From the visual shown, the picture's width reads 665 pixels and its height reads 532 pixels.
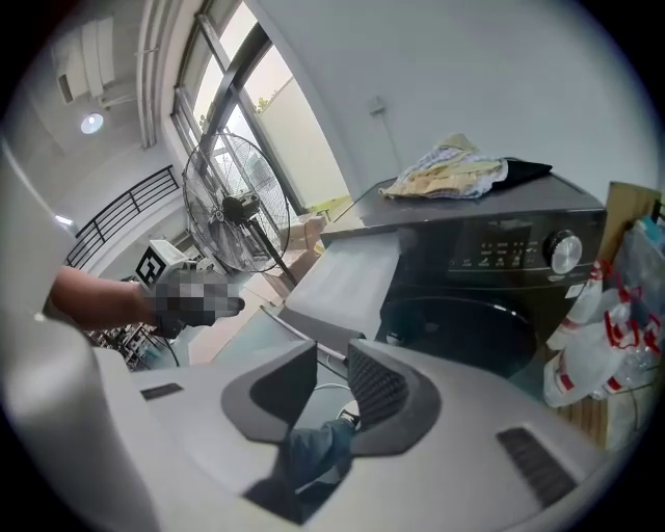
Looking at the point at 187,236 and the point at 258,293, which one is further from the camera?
the point at 187,236

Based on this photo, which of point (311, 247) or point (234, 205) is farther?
point (311, 247)

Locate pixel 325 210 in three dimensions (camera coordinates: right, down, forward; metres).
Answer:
(-0.063, -0.539, 1.502)

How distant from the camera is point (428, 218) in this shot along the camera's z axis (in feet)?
0.723

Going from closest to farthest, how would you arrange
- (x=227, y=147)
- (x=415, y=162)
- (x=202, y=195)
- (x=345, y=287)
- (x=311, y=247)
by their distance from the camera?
1. (x=345, y=287)
2. (x=415, y=162)
3. (x=311, y=247)
4. (x=227, y=147)
5. (x=202, y=195)

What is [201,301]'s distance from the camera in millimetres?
199

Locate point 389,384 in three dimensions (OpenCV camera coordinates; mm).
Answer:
(30, 64, 68)

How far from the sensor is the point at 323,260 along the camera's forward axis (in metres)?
0.339

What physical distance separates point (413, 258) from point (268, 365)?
278 millimetres

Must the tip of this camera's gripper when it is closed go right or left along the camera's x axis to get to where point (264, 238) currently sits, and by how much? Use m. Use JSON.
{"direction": "left", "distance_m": 0.402}

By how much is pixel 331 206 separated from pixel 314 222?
0.388 m

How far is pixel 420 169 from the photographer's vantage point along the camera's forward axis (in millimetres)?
311

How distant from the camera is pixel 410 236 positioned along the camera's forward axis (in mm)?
249

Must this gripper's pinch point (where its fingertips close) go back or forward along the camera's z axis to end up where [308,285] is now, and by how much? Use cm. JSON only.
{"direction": "forward", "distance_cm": 18.9}

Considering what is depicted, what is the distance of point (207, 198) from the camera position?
3014 mm

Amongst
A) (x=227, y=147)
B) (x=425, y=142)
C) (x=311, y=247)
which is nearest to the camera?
(x=425, y=142)

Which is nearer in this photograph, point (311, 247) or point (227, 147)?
point (311, 247)

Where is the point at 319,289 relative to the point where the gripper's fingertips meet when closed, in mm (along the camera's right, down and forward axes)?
(-16, -9, 170)

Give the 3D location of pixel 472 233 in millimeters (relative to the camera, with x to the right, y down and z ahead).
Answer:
(209, -47, 185)

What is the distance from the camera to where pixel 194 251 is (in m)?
4.882

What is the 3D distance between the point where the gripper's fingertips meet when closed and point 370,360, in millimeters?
38

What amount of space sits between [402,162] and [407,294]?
2.703 ft

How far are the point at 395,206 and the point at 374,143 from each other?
731 mm

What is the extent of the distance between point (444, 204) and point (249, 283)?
298.0cm

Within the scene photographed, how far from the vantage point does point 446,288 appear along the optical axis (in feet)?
0.845

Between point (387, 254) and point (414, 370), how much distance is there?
0.227m

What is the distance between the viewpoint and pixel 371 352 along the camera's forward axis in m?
0.085
